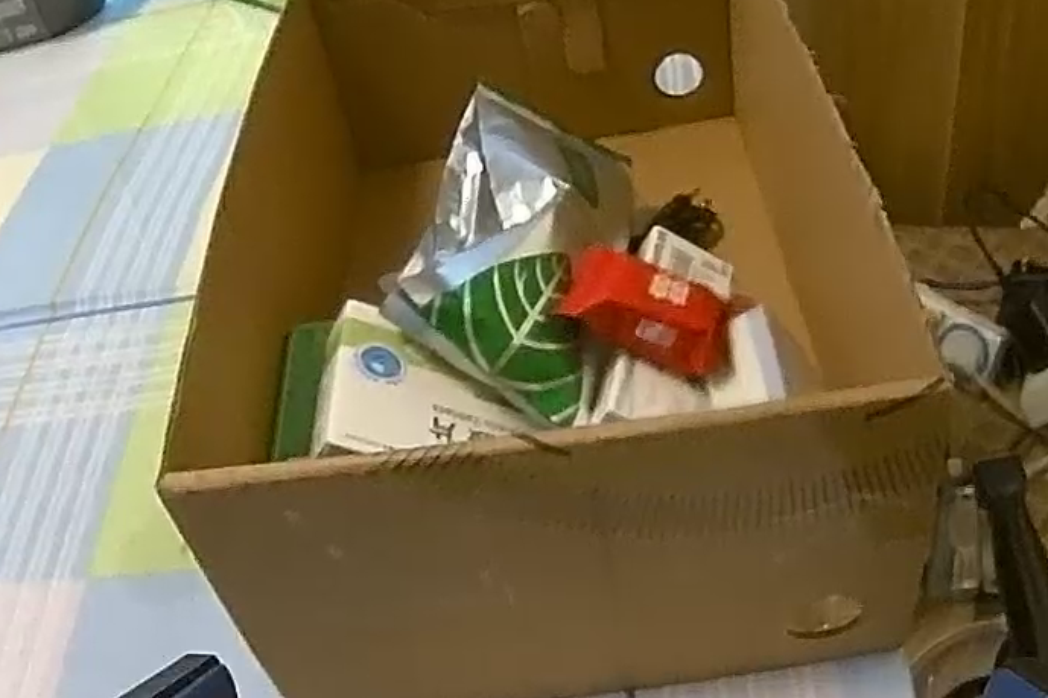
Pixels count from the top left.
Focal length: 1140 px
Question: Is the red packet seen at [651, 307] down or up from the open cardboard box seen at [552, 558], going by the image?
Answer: up

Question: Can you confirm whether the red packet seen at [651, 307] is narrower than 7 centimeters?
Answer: Yes.

